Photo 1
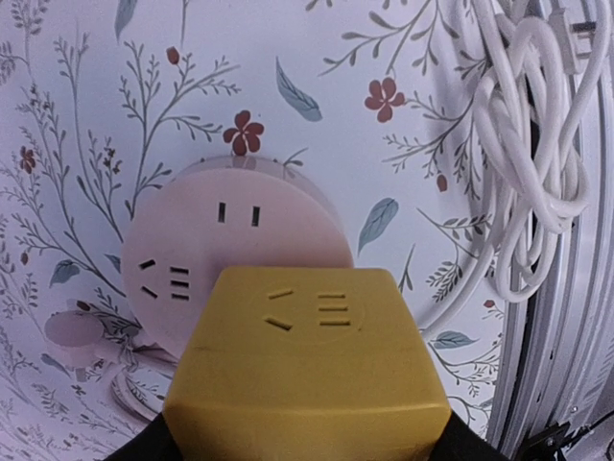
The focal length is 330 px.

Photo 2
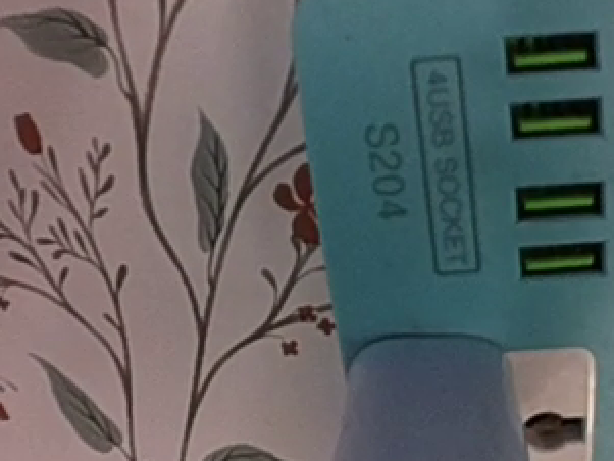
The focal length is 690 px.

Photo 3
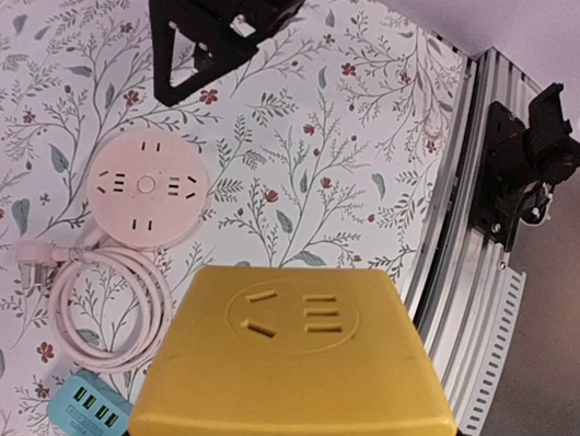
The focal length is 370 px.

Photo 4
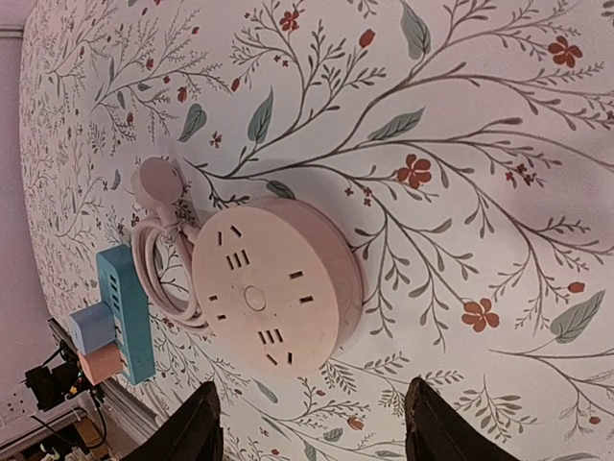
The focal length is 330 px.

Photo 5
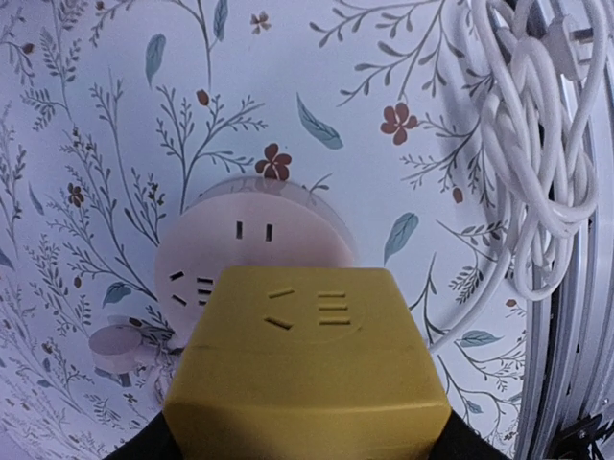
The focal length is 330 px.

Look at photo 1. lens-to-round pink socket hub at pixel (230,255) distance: 4.9 inches
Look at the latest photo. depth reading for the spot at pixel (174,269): 5.7 inches
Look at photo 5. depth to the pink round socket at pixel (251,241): 5.4 inches
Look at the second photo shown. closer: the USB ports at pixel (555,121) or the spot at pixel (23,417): The USB ports at pixel (555,121)
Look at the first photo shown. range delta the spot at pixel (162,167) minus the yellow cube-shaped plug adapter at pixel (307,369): 3.0 inches
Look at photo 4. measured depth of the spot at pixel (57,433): 24.5 inches
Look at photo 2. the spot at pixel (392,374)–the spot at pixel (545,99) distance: 1.8 inches
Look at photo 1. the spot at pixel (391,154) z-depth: 5.6 inches
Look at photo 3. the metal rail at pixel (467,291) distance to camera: 14.9 inches
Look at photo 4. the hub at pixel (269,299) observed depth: 6.5 inches
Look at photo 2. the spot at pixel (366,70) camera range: 3.8 inches
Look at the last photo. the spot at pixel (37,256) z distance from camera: 7.0 inches
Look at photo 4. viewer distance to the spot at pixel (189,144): 8.4 inches
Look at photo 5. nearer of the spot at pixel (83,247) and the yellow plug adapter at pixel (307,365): The yellow plug adapter at pixel (307,365)
